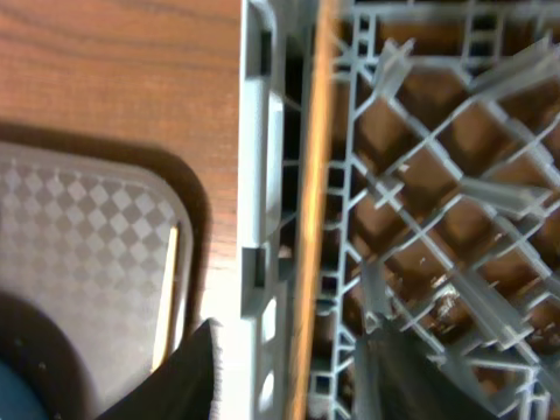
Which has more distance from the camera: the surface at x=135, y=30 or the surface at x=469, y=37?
The surface at x=135, y=30, by depth.
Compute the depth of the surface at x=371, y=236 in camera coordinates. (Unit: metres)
I'd estimate 0.240 meters.
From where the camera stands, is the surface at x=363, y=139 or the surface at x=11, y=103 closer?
Should be the surface at x=363, y=139.
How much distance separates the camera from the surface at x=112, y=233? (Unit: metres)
Maybe 0.274 meters.
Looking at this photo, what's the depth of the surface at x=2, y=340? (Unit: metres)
It's 0.303 meters away.
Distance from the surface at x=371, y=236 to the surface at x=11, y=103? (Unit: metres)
Around 0.273 meters.
